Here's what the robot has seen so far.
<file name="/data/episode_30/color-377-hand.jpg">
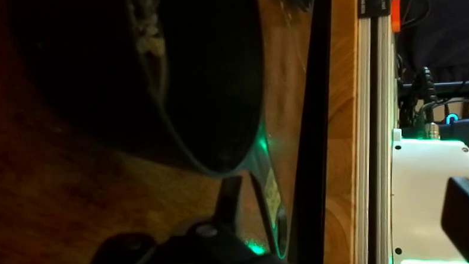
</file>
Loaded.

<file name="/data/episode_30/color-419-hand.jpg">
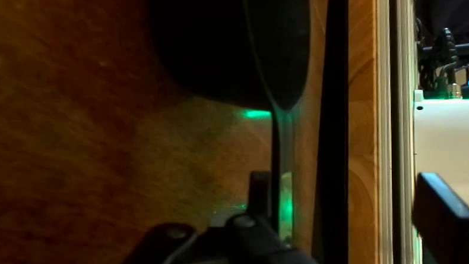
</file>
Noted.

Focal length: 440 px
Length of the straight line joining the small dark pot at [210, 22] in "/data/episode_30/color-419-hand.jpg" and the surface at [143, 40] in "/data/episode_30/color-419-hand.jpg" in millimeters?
~27 millimeters
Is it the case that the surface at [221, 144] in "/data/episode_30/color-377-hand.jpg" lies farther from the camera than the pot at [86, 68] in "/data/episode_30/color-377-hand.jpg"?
Yes
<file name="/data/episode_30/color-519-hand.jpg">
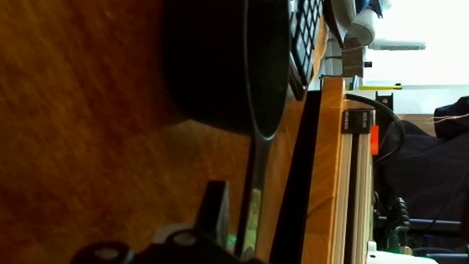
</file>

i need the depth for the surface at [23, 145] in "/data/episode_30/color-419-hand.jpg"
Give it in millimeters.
~104 millimeters
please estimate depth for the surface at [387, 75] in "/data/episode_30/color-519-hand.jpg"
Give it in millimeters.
~3781 millimeters
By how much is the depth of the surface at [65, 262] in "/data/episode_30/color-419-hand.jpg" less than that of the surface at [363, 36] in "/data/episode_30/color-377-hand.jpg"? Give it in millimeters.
387 millimeters
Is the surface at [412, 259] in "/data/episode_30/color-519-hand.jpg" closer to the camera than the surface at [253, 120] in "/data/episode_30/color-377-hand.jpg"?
No
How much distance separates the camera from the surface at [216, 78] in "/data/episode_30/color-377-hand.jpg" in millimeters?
~155 millimeters
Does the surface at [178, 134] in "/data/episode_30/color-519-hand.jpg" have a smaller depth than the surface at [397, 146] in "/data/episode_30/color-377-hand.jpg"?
Yes
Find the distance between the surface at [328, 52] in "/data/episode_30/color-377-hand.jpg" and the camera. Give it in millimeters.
~501 millimeters
